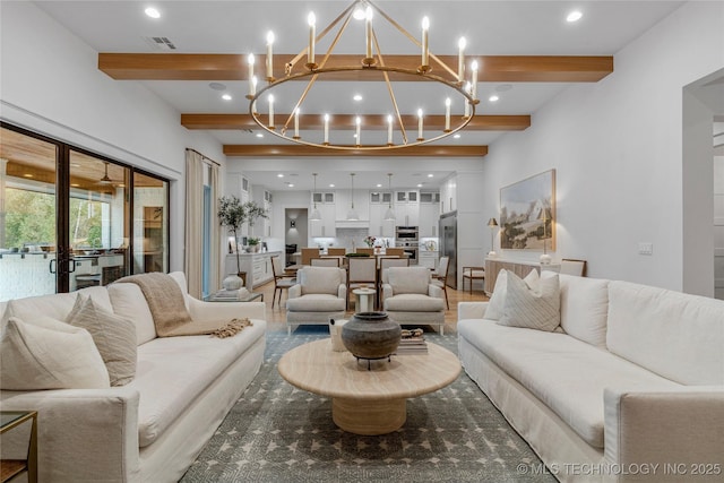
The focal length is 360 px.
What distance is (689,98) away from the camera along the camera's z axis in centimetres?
312

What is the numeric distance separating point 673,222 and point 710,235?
298mm

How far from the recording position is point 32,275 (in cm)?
316

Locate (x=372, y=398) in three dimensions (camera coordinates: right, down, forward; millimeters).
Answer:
(53, 780, 1766)

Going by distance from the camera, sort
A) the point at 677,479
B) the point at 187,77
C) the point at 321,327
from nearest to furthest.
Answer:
1. the point at 677,479
2. the point at 187,77
3. the point at 321,327

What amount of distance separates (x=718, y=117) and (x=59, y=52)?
623 centimetres

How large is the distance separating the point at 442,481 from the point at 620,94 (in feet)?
13.9

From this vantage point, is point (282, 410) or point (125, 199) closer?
point (282, 410)

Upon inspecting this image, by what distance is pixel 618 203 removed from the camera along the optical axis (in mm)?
3924

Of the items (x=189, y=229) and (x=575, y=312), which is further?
(x=189, y=229)

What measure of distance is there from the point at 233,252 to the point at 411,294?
4702 millimetres

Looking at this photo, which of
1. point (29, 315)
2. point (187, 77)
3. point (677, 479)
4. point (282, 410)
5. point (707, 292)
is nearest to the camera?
point (677, 479)

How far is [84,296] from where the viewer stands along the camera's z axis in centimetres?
198

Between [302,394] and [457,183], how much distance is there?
21.5ft

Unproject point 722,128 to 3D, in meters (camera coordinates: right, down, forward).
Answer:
(4.11, -1.29, 4.06)

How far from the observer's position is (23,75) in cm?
285

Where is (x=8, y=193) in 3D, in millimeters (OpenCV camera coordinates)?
(-2936, -395, 2957)

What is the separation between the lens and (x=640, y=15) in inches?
125

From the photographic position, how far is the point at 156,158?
4973mm

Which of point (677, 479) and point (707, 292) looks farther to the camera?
point (707, 292)

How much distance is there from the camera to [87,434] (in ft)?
4.51

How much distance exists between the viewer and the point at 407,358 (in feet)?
7.80

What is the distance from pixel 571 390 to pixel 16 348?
244cm
